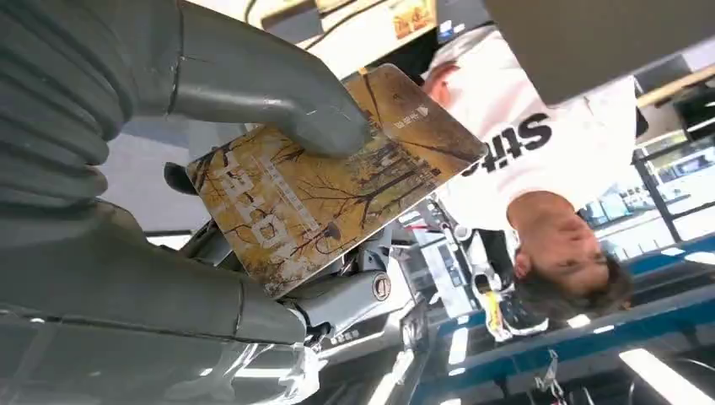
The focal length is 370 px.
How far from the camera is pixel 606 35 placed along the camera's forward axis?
0.292m

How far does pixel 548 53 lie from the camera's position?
30.6 centimetres

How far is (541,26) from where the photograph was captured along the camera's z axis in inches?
12.17

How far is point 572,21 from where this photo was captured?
301mm

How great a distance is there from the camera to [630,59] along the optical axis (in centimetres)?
28.4

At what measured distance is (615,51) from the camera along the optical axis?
28.8 centimetres

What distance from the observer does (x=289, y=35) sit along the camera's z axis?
0.447 metres
